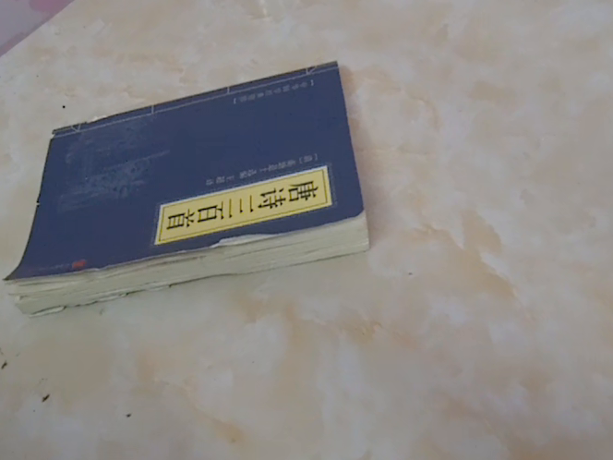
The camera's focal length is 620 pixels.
Q1. Would the dark blue book at (207,184) be left of centre in a horizontally flipped copy of this image?
A1. no

Q2. Which of the image's two halves, left or right, should you print if you want the dark blue book at (207,184) out of the print?
A2. right

